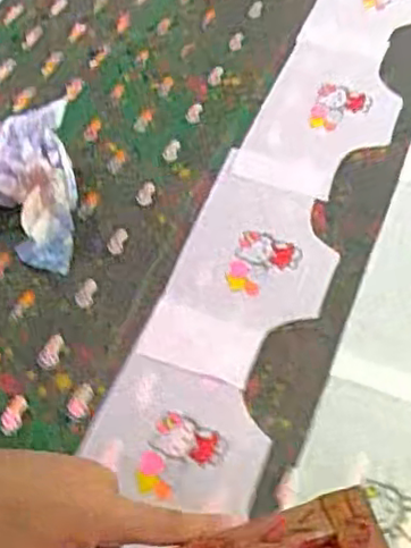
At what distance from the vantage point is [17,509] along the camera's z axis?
0.355 meters

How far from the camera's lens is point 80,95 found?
3.082 feet

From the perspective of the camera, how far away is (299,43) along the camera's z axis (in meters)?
1.036

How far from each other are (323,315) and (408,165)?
0.257 meters

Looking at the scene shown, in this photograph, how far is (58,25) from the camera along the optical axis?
1120 mm

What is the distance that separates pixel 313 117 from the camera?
3.086 ft

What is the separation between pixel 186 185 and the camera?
869 mm

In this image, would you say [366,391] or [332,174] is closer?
[366,391]

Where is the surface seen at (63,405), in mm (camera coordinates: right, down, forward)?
(-137, 127, 670)

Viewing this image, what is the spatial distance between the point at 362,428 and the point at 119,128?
493mm

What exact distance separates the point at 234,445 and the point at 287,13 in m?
0.681

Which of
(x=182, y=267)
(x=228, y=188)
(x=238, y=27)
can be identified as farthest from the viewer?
(x=238, y=27)

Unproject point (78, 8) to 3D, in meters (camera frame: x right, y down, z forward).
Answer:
(-0.194, -0.396, 1.107)

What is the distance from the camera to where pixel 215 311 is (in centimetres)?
75.0

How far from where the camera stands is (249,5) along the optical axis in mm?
1119

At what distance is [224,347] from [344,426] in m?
0.136

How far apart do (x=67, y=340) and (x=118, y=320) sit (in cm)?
5.8

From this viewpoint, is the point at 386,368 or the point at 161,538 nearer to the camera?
the point at 161,538

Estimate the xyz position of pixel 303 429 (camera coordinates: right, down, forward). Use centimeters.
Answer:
(8.9, 14.5, 66.9)

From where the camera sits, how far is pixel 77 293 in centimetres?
75.2

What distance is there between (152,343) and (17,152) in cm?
29.6

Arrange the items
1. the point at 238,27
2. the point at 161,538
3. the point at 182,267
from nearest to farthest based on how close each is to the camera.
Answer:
the point at 161,538, the point at 182,267, the point at 238,27

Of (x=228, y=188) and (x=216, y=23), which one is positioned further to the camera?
(x=216, y=23)
